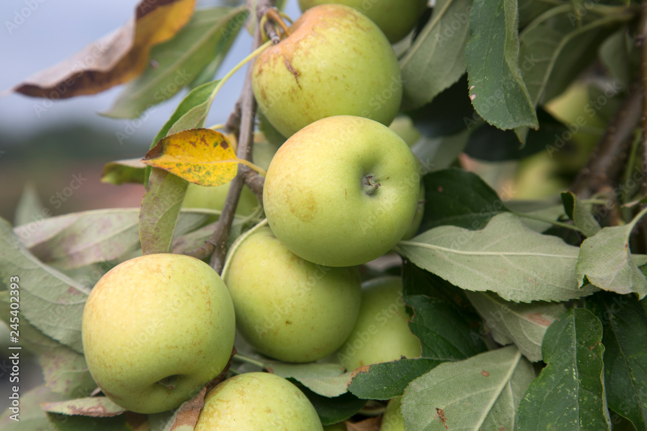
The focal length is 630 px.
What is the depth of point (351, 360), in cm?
31.4
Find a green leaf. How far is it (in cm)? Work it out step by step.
Location: (499, 260)
Edge pixels: (398, 244), (592, 289)
Size in pixels = √((592 - 398)² + (289 - 244)²) = 199 px
Real size ≈ 9.3 cm
Distance = focal length × real size / size in pixels = 630 × 9.3 / 199 = 29.4 cm
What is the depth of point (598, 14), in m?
0.39
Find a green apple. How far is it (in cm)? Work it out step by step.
Location: (158, 331)
Edge pixels: (111, 399), (204, 263)
Size in pixels = √((204 - 111)² + (399 - 263)²) = 165 px
Real size ≈ 6.8 cm
Distance = focal length × real size / size in pixels = 630 × 6.8 / 165 = 26.0 cm
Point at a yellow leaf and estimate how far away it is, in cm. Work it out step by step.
Location: (196, 157)
Edge pixels: (149, 150), (237, 162)
Size in pixels = √((237 - 149)² + (162 - 150)²) = 89 px
Real size ≈ 4.0 cm
Distance = focal length × real size / size in pixels = 630 × 4.0 / 89 = 28.3 cm
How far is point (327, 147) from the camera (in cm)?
26.6
